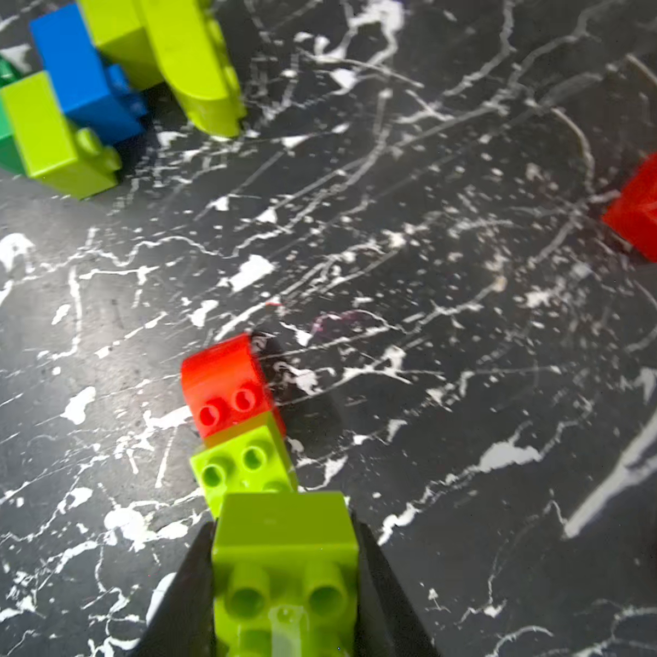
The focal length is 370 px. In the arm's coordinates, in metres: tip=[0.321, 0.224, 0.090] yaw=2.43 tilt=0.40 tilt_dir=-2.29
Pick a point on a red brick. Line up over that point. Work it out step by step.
Red brick: pixel (228, 387)
Where the gripper would land: (292, 544)
Offset right in the image ≈ -0.026 m
Offset up in the image ≈ 0.026 m
Image right, in the arm's axes = (cos(yaw), sin(yaw)) = (cos(2.43), sin(2.43)) = (-0.757, 0.653)
Image up, in the arm's axes = (-sin(yaw), cos(yaw)) = (-0.653, -0.757)
Move = offset right × image right + offset up × image up = -0.026 × (-0.757, 0.653) + 0.026 × (-0.653, -0.757) = (0.003, -0.037) m
New position = tip + move = (0.321, 0.224) + (0.003, -0.037) = (0.324, 0.187) m
Length of the move = √(0.003² + (-0.037)²) = 0.037 m
Already lined up (within 0.02 m)? 0.037 ≥ 0.02, so no
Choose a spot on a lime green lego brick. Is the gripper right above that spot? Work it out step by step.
Lime green lego brick: pixel (286, 546)
Where the gripper would land: (292, 544)
Offset right in the image ≈ -0.001 m
Offset up in the image ≈ 0.011 m
Image right, in the arm's axes = (cos(yaw), sin(yaw)) = (cos(2.43), sin(2.43)) = (-0.757, 0.653)
Image up, in the arm's axes = (-sin(yaw), cos(yaw)) = (-0.653, -0.757)
Move = offset right × image right + offset up × image up = -0.001 × (-0.757, 0.653) + 0.011 × (-0.653, -0.757) = (-0.006, -0.009) m
New position = tip + move = (0.321, 0.224) + (-0.006, -0.009) = (0.315, 0.215) m
Length of the move = √((-0.006)² + (-0.009)²) = 0.011 m
Lined up (within 0.02 m)? 0.011 < 0.02, so yes
